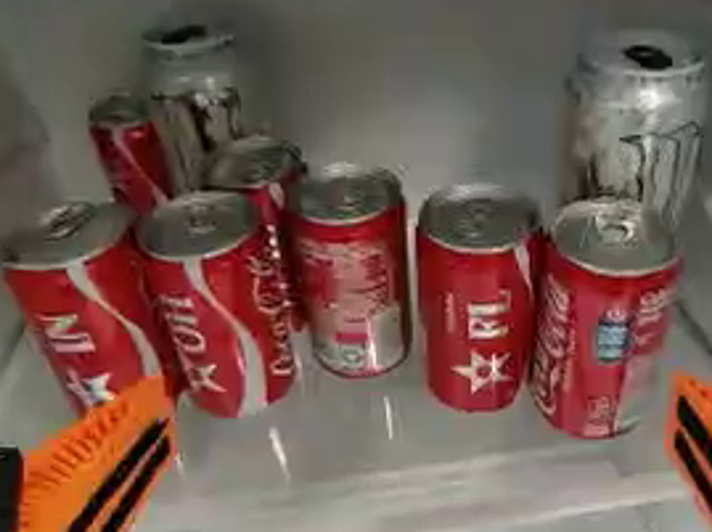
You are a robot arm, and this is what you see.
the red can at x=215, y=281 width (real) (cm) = 5
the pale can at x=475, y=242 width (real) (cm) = 5
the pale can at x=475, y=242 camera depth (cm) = 26
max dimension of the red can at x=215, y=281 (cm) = 11
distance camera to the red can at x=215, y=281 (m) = 0.27
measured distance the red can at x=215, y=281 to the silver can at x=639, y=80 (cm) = 20
